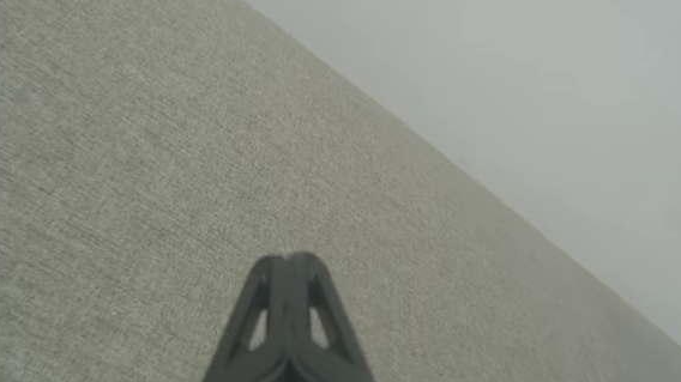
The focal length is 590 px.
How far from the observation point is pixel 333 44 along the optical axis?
630 millimetres

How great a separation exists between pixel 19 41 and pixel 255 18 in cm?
20.7

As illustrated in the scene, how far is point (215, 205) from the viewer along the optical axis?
0.831ft

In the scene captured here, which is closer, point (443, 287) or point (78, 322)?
point (78, 322)

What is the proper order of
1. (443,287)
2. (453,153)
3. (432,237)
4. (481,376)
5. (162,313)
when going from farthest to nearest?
(453,153) > (432,237) > (443,287) > (481,376) > (162,313)

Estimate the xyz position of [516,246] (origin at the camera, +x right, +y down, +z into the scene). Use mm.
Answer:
(131, 42, 446)

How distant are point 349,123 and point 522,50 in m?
0.31

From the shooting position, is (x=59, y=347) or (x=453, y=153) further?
(x=453, y=153)

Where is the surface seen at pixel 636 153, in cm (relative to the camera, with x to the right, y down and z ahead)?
(33.4, -4.2, 68.7)

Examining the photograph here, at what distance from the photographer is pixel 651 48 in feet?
2.03

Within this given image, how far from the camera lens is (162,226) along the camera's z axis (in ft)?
0.74

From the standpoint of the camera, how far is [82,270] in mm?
193

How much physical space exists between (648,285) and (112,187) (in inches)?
30.29

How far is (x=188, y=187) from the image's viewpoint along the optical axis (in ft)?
0.82

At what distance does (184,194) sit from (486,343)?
0.18m

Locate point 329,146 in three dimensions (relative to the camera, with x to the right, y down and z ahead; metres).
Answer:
(-0.007, -0.026, 0.353)

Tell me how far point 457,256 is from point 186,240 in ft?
0.64

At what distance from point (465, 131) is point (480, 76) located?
2.62 inches

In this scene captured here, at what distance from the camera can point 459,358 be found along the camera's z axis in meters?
0.30

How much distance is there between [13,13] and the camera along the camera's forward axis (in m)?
0.25

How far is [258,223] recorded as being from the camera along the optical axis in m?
0.26

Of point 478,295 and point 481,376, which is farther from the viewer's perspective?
point 478,295

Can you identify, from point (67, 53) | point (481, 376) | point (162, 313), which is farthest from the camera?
point (481, 376)
